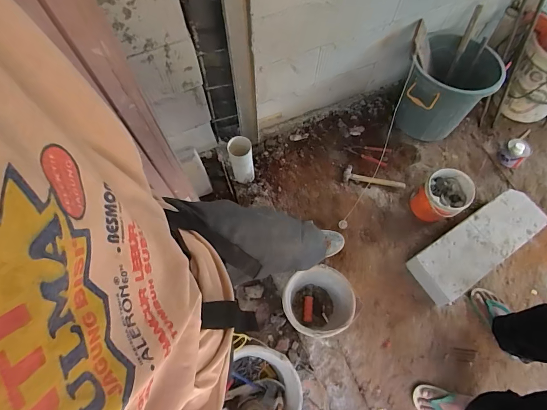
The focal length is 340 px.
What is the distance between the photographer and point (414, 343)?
4.161 feet

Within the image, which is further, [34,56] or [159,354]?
[159,354]

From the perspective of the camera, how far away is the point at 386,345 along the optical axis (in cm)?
127.1

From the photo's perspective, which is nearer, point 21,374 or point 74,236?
point 21,374

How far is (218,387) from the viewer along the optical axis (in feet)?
1.350

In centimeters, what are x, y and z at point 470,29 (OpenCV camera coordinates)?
(79.5, -70.8, 135.7)

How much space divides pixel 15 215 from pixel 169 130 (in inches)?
47.21

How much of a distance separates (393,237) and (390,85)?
2.642 feet

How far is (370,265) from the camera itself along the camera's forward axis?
1.353 m

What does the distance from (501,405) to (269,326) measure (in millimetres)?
762

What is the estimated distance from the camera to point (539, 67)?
139.0 centimetres

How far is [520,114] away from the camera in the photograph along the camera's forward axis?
5.236ft

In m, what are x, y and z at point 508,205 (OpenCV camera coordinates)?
(0.952, 0.003, 1.363)

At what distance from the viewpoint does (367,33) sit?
1259 mm

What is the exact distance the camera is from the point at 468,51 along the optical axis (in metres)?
1.464

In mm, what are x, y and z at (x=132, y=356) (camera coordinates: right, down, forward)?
(-101, 109, 242)

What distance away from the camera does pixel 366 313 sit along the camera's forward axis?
4.339 feet

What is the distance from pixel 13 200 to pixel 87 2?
499 mm

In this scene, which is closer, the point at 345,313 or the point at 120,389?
the point at 120,389

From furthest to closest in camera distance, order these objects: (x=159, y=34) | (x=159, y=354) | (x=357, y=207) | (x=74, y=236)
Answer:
(x=357, y=207) → (x=159, y=34) → (x=159, y=354) → (x=74, y=236)

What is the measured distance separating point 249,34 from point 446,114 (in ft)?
3.006

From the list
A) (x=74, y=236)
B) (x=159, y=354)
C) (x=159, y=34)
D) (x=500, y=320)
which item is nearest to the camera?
(x=74, y=236)

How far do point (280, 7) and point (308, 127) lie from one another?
2.200 ft
